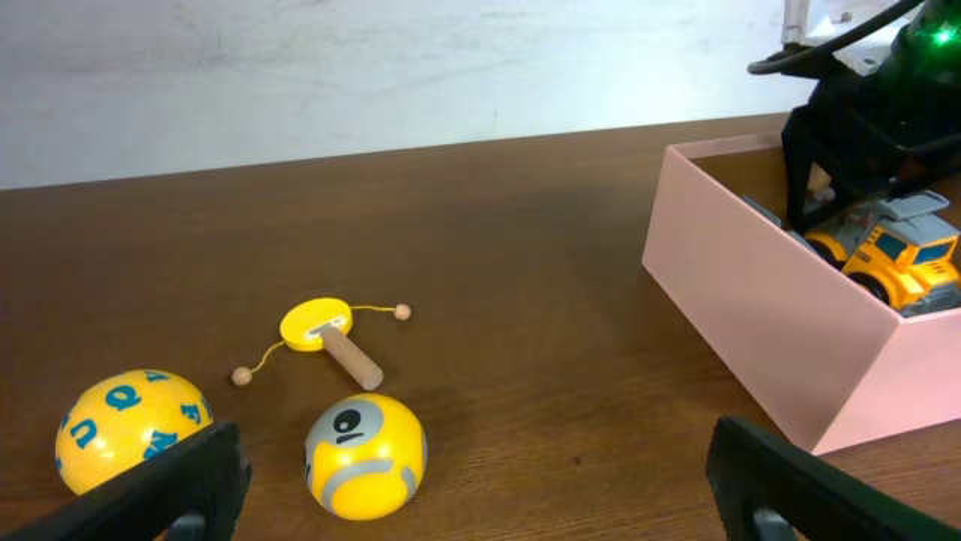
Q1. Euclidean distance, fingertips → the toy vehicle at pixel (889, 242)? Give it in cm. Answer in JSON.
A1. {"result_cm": 34.9}

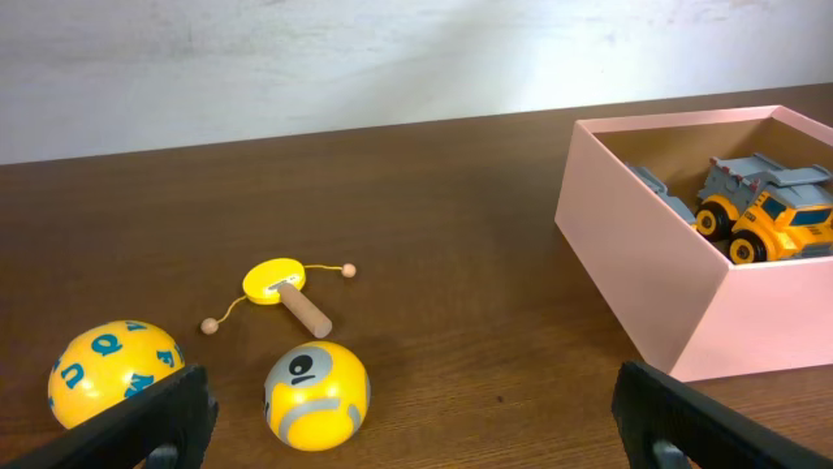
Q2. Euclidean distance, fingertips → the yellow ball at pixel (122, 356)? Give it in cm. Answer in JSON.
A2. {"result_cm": 20.5}

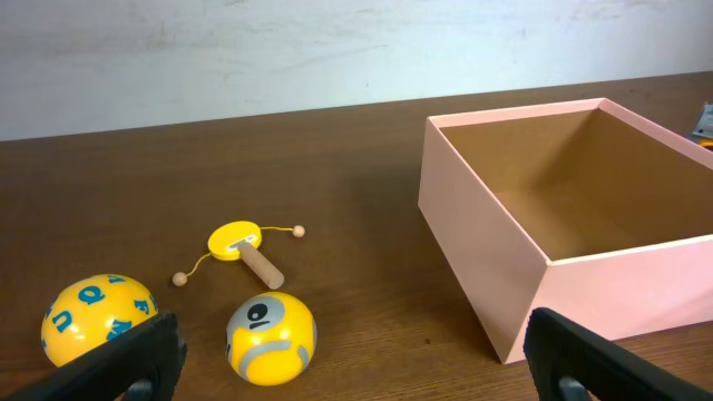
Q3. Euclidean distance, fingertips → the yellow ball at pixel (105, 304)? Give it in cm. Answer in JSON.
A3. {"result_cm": 20.5}

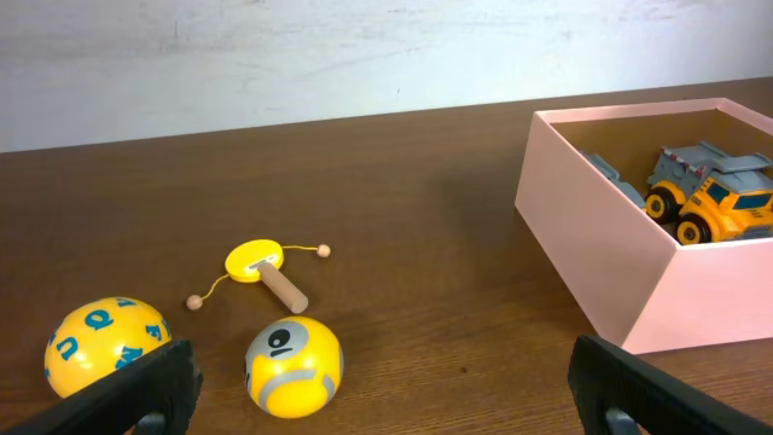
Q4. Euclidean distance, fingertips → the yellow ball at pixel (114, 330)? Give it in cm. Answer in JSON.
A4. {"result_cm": 20.5}

